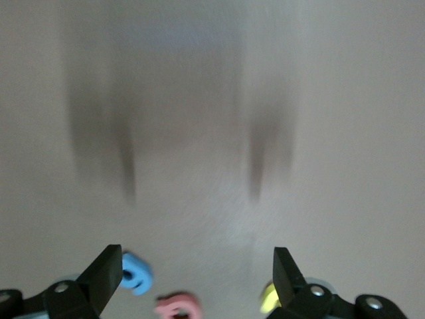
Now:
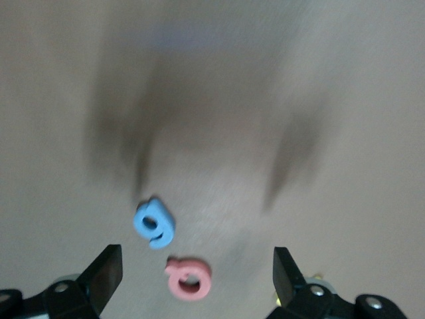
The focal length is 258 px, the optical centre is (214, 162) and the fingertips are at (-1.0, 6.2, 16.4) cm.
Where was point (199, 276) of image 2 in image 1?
[188, 309]
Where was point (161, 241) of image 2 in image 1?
[142, 287]
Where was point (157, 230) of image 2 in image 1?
[136, 279]
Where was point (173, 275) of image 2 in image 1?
[163, 312]
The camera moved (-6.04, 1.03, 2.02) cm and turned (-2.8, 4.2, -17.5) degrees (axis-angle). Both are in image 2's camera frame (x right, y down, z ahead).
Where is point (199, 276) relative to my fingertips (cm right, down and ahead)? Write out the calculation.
In image 1: (188, 309)
Lens distortion: small
With the camera's turn undone = (188, 309) rotated by (2.8, -4.2, 17.5) degrees = (129, 278)
Shift in x = 129 - 199 = -70 px
Pixels from centre = 129 - 214 = -85 px
Depth = (focal length * move right - pixels from centre * move ahead) / shift = (258 * (-6.04) - (-85) * 2.02) / (-70) = (-1558.32 - (-171.7)) / (-70) = -1386.62 / (-70) = 19.8 cm
Right of the camera = (x - centre x) * depth / focal length = (199 - 214) * 19.8 / 258 = -1.2 cm
Down from the camera = (y - centre y) * depth / focal length = (276 - 162) * 19.8 / 258 = 8.7 cm
From the fingertips = (right, down, depth) - fingertips = (-1.2, 8.7, 19.8) - (-1.0, 6.2, 16.4) = (-0.2, 2.5, 3.4) cm
Between the fingers? no
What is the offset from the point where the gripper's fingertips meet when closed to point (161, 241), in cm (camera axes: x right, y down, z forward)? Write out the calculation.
In image 1: (142, 287)
Lens distortion: small
With the camera's turn undone = (142, 287) rotated by (2.8, -4.2, 17.5) degrees = (90, 245)
Shift in x = 90 - 161 = -71 px
Pixels from centre = 90 - 214 = -124 px
Depth = (focal length * move right - pixels from centre * move ahead) / shift = (258 * (-6.04) - (-124) * 2.02) / (-71) = (-1558.32 - (-250.48)) / (-71) = -1307.84 / (-71) = 18.4 cm
Right of the camera = (x - centre x) * depth / focal length = (161 - 214) * 18.4 / 258 = -3.8 cm
Down from the camera = (y - centre y) * depth / focal length = (241 - 162) * 18.4 / 258 = 5.6 cm
From the fingertips = (right, down, depth) - fingertips = (-3.8, 5.6, 18.4) - (-1.0, 6.2, 16.4) = (-2.8, -0.6, 2.0) cm
Between the fingers? no
